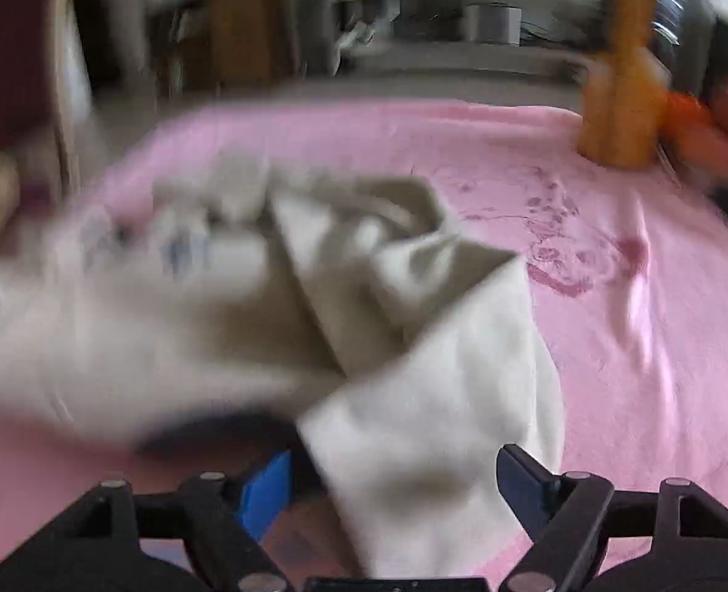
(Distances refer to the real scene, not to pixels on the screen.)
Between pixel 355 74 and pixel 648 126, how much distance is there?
6.883 feet

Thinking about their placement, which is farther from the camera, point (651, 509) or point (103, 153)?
point (103, 153)

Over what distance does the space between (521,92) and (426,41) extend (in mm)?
551

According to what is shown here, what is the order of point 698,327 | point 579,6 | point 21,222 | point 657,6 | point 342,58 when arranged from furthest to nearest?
point 342,58, point 579,6, point 21,222, point 657,6, point 698,327

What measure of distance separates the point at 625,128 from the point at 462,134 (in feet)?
0.573

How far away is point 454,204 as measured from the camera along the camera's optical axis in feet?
1.164

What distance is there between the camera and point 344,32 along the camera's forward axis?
6.874 feet

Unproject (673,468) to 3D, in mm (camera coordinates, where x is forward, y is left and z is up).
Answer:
(171, -147, -79)

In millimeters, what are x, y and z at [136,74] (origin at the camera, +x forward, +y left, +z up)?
(3064, 1840, 1810)

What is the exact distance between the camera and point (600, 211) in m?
0.339

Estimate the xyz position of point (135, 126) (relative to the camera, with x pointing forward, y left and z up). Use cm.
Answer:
(207.5, 119.3, 90.7)

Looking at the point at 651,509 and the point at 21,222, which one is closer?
the point at 651,509

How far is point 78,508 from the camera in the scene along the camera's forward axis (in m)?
0.070

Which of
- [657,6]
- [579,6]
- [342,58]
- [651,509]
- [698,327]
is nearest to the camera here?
[651,509]

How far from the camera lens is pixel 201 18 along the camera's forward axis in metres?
1.978

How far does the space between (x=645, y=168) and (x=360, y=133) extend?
12.12 inches

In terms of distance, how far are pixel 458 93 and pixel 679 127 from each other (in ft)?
5.434

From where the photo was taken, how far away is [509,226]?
0.328 m

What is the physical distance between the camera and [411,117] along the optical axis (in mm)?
520

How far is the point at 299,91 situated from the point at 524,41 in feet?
3.682

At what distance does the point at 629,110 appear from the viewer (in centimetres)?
36.5

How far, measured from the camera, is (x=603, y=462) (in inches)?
7.11

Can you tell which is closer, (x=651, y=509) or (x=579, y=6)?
(x=651, y=509)
